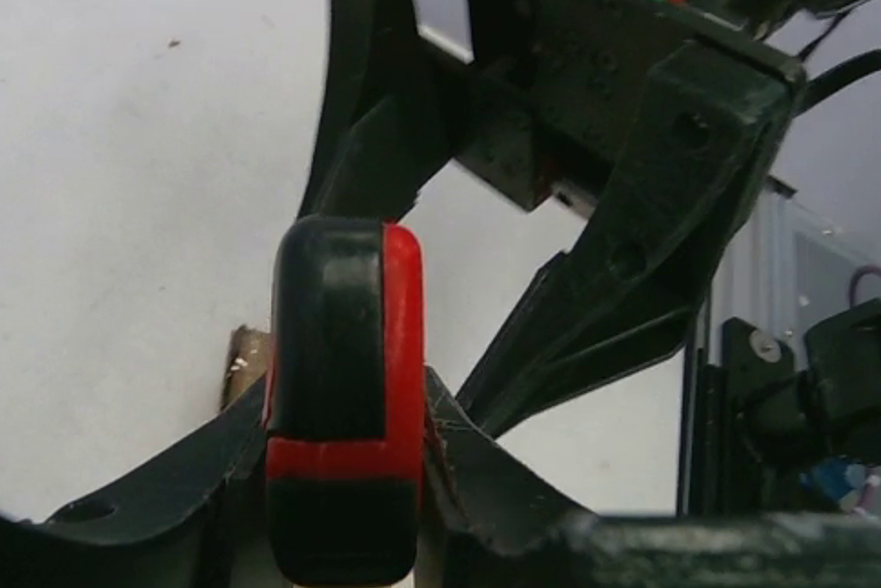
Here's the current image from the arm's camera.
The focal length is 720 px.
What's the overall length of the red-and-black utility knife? 4.8 cm.
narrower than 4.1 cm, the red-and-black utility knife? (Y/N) Y
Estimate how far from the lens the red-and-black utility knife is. Approximately 9.3 cm.
